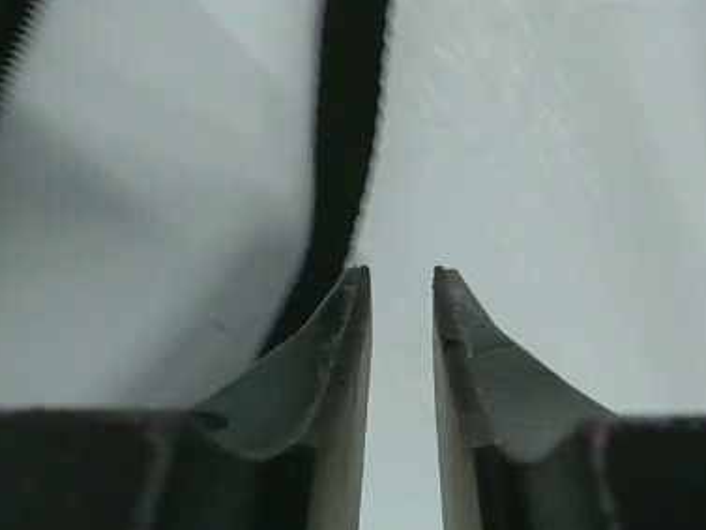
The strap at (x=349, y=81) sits sixteen centimetres from the camera.
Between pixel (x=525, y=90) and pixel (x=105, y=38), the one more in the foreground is pixel (x=105, y=38).
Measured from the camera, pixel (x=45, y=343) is sixteen centimetres away.
